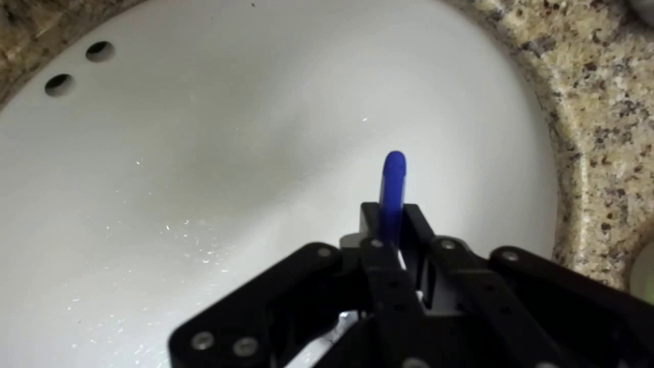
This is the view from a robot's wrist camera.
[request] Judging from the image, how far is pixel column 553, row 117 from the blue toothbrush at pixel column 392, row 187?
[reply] ~157 millimeters.
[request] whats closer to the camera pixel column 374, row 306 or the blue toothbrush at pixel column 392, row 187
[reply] Pixel column 374, row 306.
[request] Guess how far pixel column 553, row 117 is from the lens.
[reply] ~243 millimeters.
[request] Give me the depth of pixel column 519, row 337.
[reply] ~77 millimeters.
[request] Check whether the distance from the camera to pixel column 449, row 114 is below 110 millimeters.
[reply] No.
